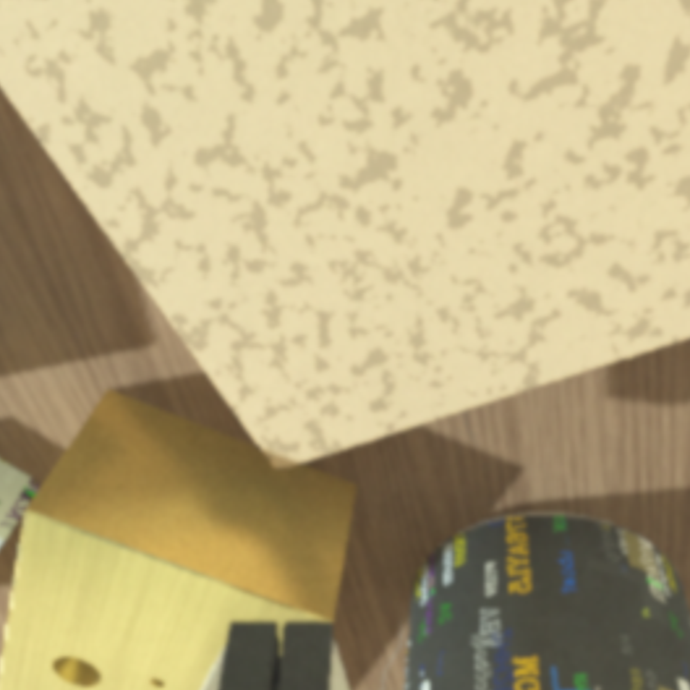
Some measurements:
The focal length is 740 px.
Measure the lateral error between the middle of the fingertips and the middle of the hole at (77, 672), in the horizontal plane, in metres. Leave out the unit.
0.08
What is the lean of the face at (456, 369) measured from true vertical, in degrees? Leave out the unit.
90
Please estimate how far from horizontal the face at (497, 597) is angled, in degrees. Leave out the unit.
90
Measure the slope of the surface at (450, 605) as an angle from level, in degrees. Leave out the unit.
90
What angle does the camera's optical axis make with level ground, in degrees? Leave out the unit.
57
